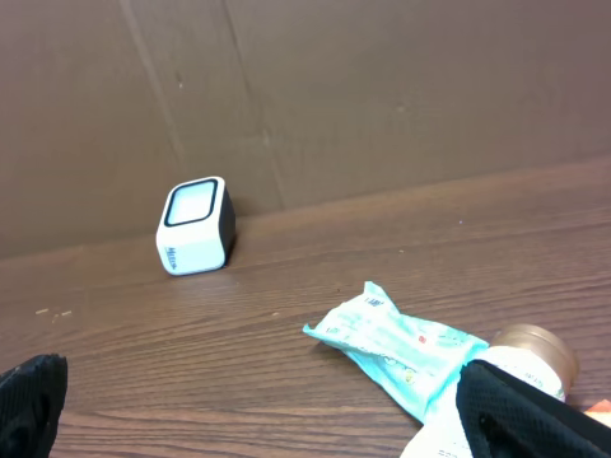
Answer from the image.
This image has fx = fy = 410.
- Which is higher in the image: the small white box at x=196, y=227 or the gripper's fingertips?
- the small white box at x=196, y=227
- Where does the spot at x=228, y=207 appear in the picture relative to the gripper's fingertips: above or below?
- above
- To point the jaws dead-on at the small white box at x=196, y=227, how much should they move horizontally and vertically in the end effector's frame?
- 8.6 cm to the left; 14.8 cm down
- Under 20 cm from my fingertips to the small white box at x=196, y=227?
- no
